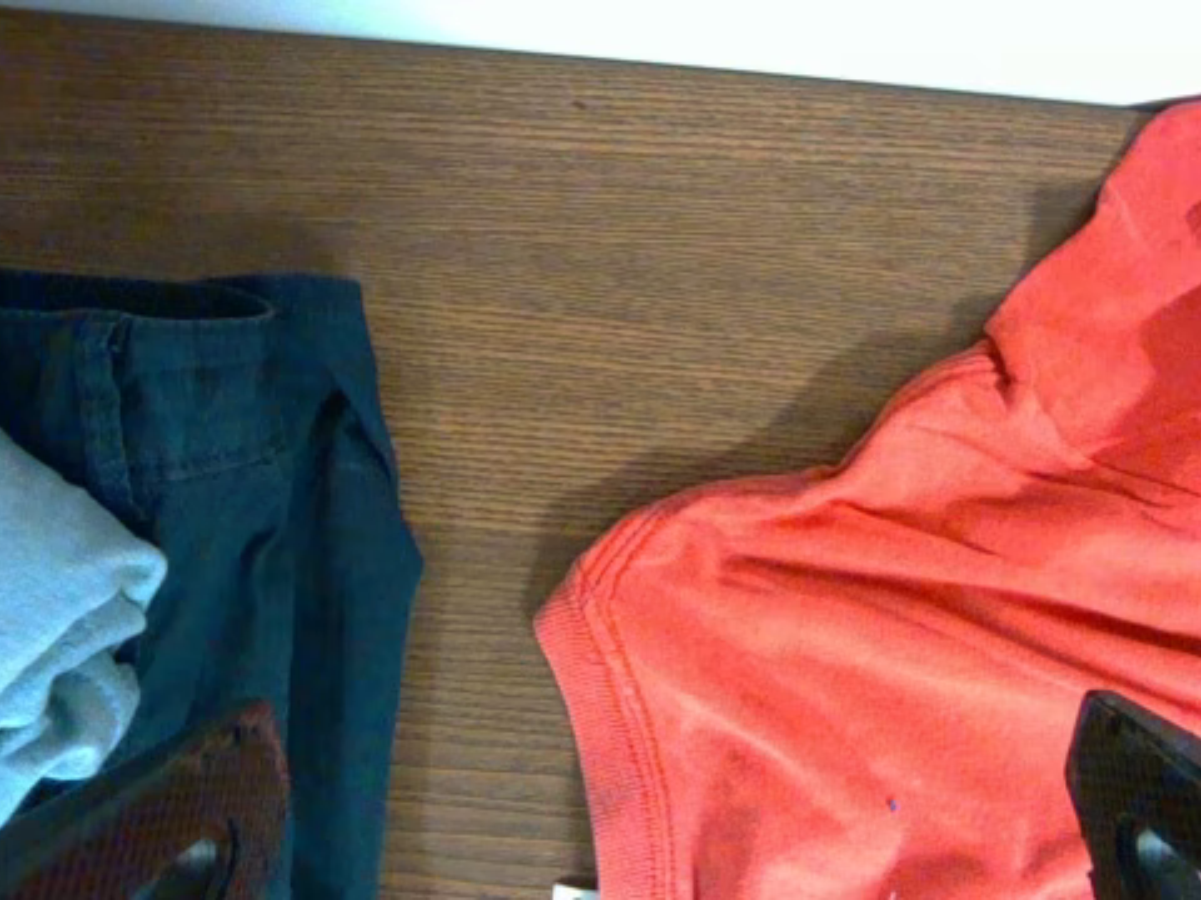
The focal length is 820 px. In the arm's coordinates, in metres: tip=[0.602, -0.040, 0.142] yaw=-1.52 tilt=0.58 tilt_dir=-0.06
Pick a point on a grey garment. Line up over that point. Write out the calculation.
Grey garment: pixel (21, 578)
Going straight down, the gripper lands at: (644, 627)
Offset right in the picture ≈ -0.123 m
Offset up in the picture ≈ 0.015 m
Picture right, in the arm's axes = (cos(yaw), sin(yaw)) = (cos(-1.52), sin(-1.52)) = (0.051, -0.999)
Picture up, in the arm's axes = (-sin(yaw), cos(yaw)) = (0.999, 0.051)
Move = offset right × picture right + offset up × picture up = -0.123 × (0.051, -0.999) + 0.015 × (0.999, 0.051) = (0.009, 0.124) m
Goal = tip + move = (0.602, -0.040) + (0.009, 0.124) = (0.611, 0.084) m
Distance to move = √(0.009² + 0.124²) = 0.124 m
Lined up before moving (within 0.02 m)? 0.124 ≥ 0.02, so no
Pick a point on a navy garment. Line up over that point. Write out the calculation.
Navy garment: pixel (183, 391)
Going straight down, the gripper lands at: (644, 627)
Offset right in the picture ≈ -0.109 m
Offset up in the picture ≈ 0.058 m
Picture right, in the arm's axes = (cos(yaw), sin(yaw)) = (cos(-1.52), sin(-1.52)) = (0.051, -0.999)
Picture up, in the arm's axes = (-sin(yaw), cos(yaw)) = (0.999, 0.051)
Move = offset right × picture right + offset up × picture up = -0.109 × (0.051, -0.999) + 0.058 × (0.999, 0.051) = (0.052, 0.112) m
Goal = tip + move = (0.602, -0.040) + (0.052, 0.112) = (0.654, 0.072) m
Distance to move = √(0.052² + 0.112²) = 0.123 m
Lined up before moving (within 0.02 m)? 0.123 ≥ 0.02, so no
